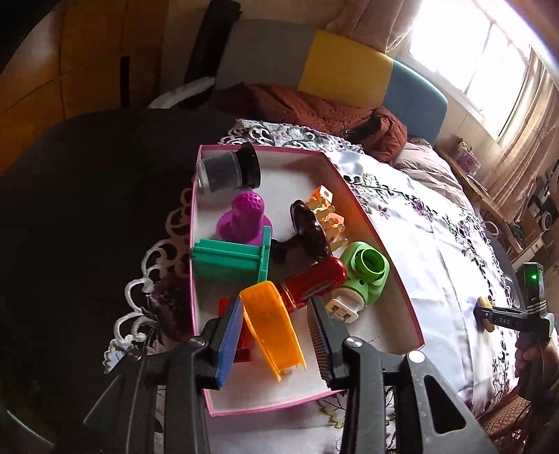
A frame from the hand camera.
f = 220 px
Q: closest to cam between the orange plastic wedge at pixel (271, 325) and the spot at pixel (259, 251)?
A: orange plastic wedge at pixel (271, 325)
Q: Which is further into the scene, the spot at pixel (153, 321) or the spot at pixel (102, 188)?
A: spot at pixel (102, 188)
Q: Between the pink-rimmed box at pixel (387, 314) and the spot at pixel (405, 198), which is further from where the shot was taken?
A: spot at pixel (405, 198)
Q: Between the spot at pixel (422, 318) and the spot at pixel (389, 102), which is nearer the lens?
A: spot at pixel (422, 318)
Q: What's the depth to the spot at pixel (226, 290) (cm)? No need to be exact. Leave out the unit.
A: 17
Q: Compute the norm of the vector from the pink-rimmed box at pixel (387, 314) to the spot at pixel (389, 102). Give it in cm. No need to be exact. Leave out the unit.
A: 97
